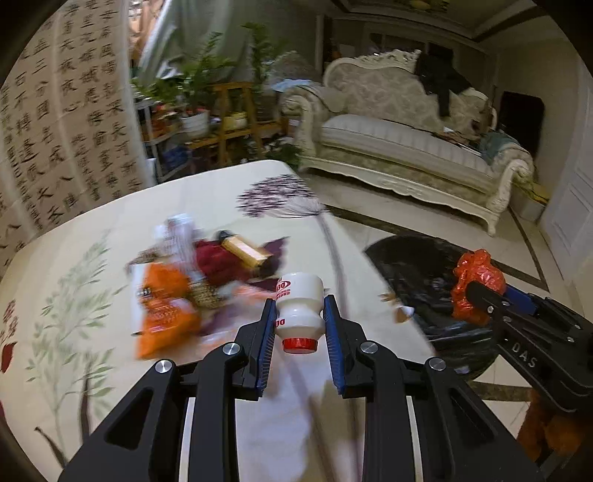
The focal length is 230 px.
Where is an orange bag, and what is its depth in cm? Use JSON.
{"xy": [478, 274], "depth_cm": 15.3}
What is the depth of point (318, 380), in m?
0.139
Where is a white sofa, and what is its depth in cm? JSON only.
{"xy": [408, 137], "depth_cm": 120.4}
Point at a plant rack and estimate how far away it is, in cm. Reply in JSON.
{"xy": [222, 111], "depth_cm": 93.7}
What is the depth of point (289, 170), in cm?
37.2
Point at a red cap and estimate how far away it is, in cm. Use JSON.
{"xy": [300, 346], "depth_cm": 10.2}
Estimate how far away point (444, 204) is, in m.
1.325
